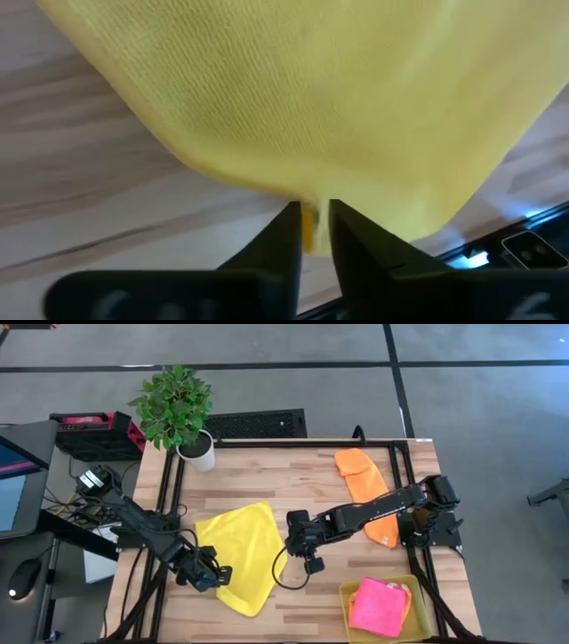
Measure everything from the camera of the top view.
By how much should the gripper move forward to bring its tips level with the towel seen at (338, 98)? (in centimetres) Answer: 3.4
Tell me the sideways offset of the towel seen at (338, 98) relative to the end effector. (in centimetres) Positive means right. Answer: +1.3
